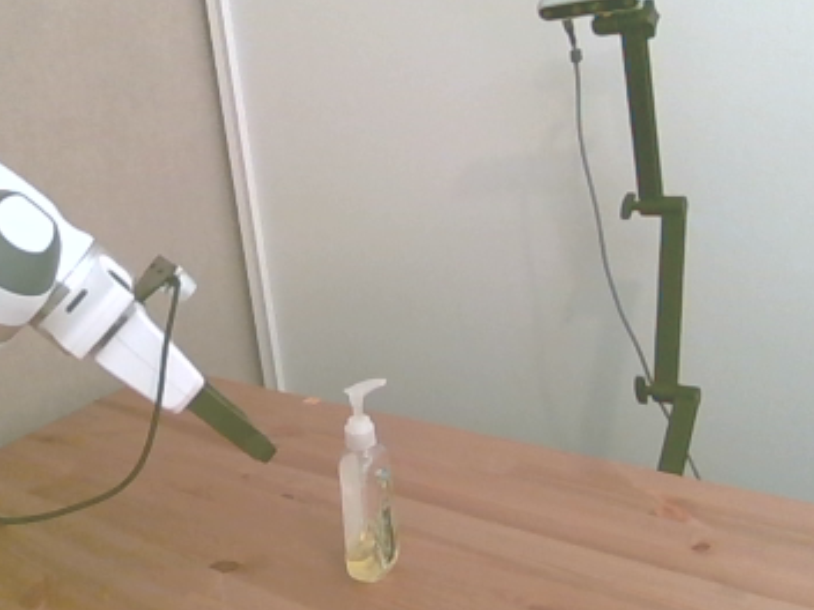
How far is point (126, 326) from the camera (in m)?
0.676
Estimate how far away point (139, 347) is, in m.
0.672
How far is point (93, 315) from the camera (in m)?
0.670
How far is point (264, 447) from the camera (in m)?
0.758
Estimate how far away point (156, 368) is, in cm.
67.4
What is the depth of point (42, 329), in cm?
71.1
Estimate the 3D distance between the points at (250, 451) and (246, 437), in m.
0.014
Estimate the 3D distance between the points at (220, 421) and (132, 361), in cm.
10.4
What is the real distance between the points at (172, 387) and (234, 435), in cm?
9.3
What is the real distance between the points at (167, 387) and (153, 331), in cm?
4.3
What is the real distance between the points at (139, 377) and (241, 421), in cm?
11.0
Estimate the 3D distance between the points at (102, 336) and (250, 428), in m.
0.153
